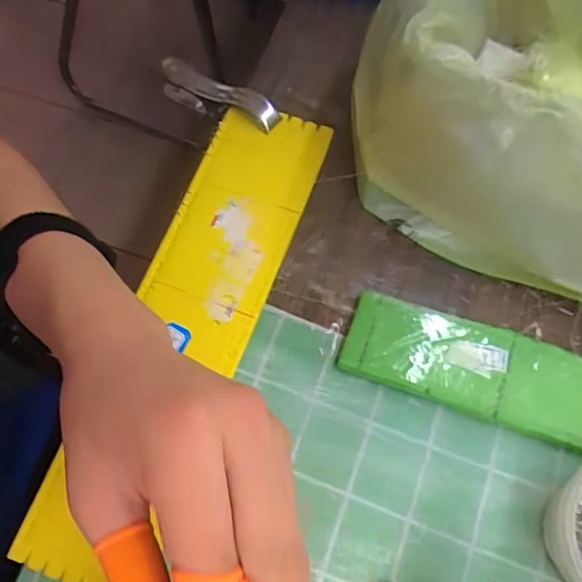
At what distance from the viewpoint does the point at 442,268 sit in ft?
1.243

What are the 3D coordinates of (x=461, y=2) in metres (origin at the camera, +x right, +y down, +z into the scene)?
(0.100, -0.173, 0.350)

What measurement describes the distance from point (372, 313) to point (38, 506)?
9.36 inches

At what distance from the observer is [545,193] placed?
1.073 feet

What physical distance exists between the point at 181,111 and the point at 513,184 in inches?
37.97

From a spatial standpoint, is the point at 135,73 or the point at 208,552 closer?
the point at 208,552

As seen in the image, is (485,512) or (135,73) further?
(135,73)

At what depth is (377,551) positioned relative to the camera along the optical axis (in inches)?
11.55

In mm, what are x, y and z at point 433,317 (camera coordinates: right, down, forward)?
(90, 19, 343)

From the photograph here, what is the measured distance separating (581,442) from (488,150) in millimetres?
182

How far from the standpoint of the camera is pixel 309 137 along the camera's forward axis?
39.8 centimetres

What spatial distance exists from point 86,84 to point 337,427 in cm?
116.3

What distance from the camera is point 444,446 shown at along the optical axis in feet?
1.060

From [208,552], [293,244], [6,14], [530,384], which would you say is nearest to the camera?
[208,552]

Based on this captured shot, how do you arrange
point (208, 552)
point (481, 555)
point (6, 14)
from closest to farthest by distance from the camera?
point (208, 552), point (481, 555), point (6, 14)

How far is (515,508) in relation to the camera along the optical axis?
1.028 feet

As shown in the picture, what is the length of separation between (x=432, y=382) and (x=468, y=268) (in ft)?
0.309

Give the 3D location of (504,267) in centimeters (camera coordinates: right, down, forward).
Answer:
(14.1, -1.3, 37.0)

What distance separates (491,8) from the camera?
0.374 meters

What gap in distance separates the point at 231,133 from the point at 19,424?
275 millimetres

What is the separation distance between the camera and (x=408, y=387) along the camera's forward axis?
13.02 inches

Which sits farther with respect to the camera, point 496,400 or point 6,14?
point 6,14

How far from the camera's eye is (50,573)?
0.256 metres
